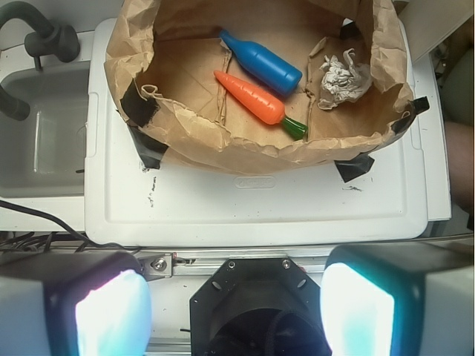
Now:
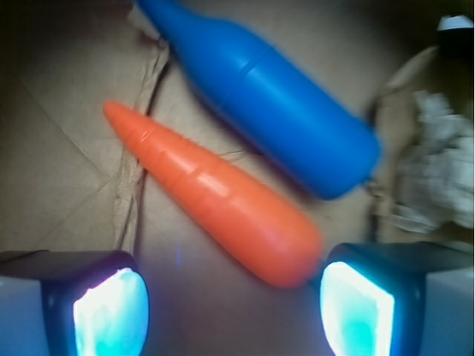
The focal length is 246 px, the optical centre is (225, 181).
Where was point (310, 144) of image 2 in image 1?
[277, 75]
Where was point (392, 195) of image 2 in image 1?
[318, 96]
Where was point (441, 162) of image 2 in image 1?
[324, 76]
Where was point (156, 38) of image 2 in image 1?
[228, 49]
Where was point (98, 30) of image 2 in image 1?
[206, 48]
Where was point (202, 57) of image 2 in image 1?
[243, 53]
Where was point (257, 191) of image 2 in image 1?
[262, 92]
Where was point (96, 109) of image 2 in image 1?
[208, 74]
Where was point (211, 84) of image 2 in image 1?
[246, 61]
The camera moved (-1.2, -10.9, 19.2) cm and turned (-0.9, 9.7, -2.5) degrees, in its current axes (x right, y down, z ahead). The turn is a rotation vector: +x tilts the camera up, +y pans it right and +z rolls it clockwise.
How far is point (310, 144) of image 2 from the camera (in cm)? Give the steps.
Same point in image 1: (277, 75)
Lens distortion: small
Corrected for the turn = (277, 75) rotated by (0.9, -9.7, 2.5) degrees = (239, 74)
Parallax in x = 239 - 310 = -71 px
Pixels from centre = 239 - 225 = 14 px
Depth = (focal length * move right - pixels from centre * move ahead) / parallax = (246 * (-1.2) - 14 * 19.2) / (-71) = (-295.2 - 268.8) / (-71) = -564 / (-71) = 7.9 cm
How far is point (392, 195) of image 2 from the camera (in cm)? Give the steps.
Same point in image 1: (318, 96)
Lens distortion: too large to triangulate
Depth ~ 10.8 cm
